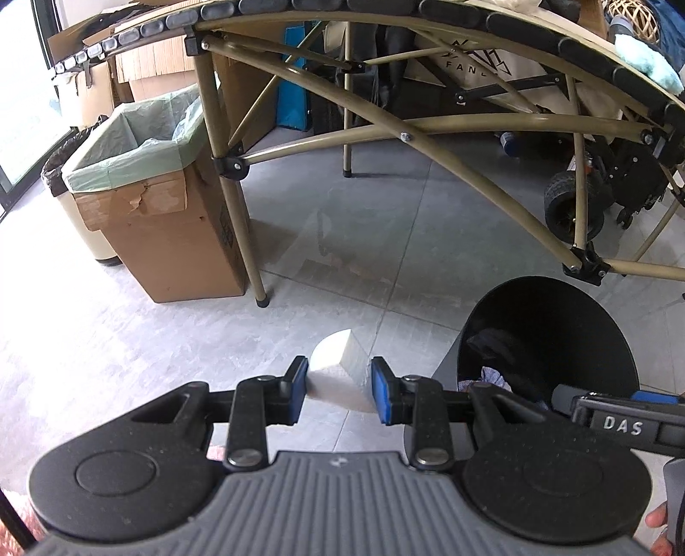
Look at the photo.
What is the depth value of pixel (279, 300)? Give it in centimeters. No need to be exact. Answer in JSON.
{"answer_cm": 60}
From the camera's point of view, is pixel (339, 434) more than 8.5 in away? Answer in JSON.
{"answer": true}
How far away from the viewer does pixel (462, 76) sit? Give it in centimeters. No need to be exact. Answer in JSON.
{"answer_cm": 58}
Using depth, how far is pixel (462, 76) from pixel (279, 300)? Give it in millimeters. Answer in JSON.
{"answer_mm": 639}
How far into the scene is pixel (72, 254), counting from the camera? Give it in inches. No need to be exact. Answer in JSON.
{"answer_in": 27}
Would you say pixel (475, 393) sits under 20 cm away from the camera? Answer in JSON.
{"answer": true}
